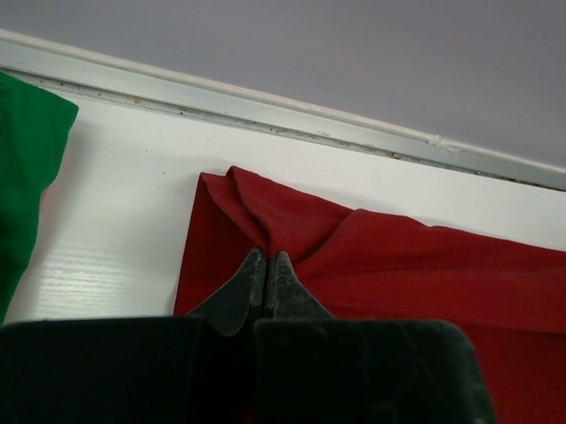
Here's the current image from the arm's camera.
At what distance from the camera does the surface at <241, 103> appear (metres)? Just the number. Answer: 0.319
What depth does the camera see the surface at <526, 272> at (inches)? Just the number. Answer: 14.8
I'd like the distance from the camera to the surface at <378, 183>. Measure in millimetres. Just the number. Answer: 351
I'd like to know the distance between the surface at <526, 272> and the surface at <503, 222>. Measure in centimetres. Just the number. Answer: 6.6
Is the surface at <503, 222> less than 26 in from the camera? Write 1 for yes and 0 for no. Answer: 1
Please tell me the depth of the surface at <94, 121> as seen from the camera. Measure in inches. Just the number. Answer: 10.2
